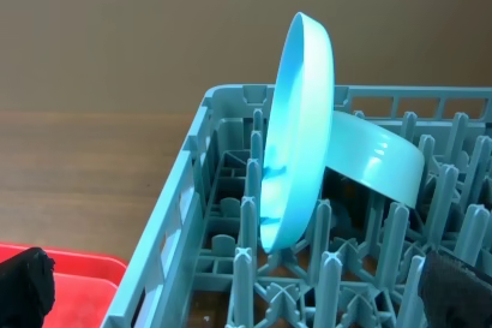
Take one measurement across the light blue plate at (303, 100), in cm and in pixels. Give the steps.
Real size ≈ 15.2 cm
Edges: (282, 247), (314, 20)
Size in the image = √((314 − 282)² + (247 − 20)²) = 229 px
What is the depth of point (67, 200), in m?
0.443
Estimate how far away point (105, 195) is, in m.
0.451
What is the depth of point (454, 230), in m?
0.359
